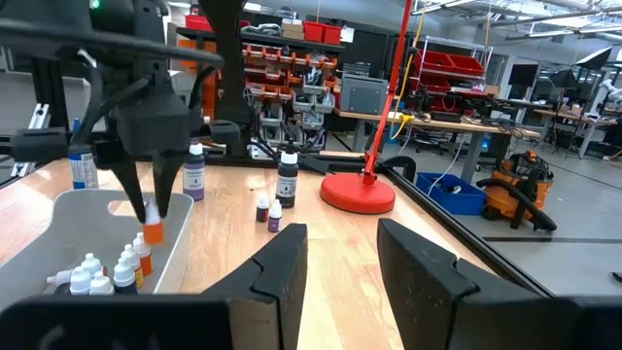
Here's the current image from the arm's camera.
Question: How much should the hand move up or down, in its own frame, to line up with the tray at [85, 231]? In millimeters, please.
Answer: 115 mm down

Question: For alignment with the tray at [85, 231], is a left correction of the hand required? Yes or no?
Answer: yes

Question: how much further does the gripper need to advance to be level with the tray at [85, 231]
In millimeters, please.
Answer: about 194 mm

